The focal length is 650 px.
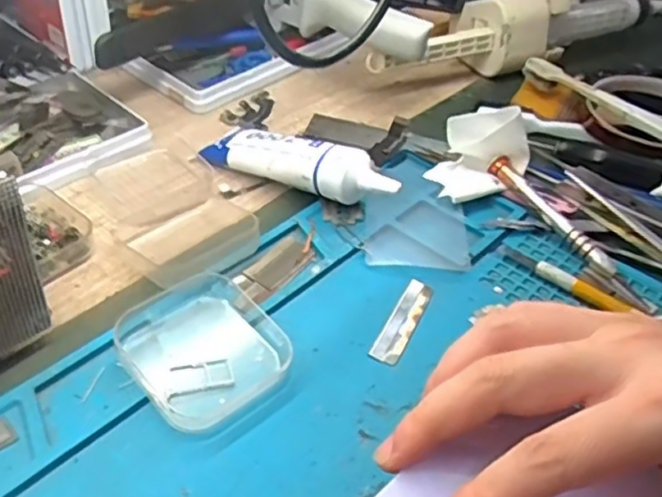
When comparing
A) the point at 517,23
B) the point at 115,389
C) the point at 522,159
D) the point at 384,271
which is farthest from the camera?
the point at 517,23

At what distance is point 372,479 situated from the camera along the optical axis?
25.1cm

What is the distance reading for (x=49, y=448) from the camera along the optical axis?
240 millimetres

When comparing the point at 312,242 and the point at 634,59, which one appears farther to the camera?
the point at 634,59

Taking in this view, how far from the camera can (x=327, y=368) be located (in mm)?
290

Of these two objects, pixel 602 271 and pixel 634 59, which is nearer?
pixel 602 271

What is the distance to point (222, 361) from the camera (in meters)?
0.277

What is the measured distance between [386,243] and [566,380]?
14.5cm

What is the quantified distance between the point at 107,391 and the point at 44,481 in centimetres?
4.6

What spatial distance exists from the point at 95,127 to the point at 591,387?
1.079 feet

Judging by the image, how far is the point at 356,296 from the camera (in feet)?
1.063

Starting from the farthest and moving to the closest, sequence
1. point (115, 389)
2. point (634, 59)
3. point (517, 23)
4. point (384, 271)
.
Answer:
point (634, 59), point (517, 23), point (384, 271), point (115, 389)

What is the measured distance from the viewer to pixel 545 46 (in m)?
0.501

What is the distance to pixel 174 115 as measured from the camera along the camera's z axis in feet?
1.438

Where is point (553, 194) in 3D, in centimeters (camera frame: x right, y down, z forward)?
(12.6, -3.0, 39.3)

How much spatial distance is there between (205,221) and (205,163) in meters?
0.049

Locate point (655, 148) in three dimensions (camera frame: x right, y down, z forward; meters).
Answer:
(0.194, -0.059, 0.421)

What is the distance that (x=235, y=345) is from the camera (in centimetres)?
28.5

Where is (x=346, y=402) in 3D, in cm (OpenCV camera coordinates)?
(0.7, 6.6, 27.6)

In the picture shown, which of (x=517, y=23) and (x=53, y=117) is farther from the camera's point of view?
(x=517, y=23)

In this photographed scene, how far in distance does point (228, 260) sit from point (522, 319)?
0.149 metres

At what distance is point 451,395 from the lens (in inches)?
9.03

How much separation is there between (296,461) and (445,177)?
20.3 centimetres
